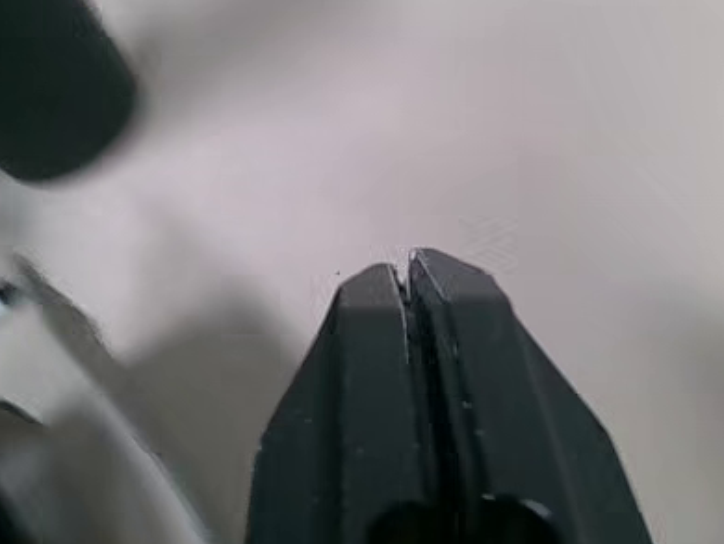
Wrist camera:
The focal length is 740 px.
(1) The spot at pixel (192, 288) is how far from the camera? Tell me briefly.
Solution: Depth: 21.5 cm.
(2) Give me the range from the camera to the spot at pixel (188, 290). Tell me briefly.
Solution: Roughly 21.4 cm.
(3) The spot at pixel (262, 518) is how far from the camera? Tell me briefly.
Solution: The spot at pixel (262, 518) sits about 6.1 cm away.
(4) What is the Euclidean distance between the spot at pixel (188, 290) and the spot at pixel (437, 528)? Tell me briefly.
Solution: approx 16.2 cm
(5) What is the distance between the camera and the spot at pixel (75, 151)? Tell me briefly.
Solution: I'd estimate 23.5 cm.
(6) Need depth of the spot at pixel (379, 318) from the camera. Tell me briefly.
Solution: 7.6 cm or so.
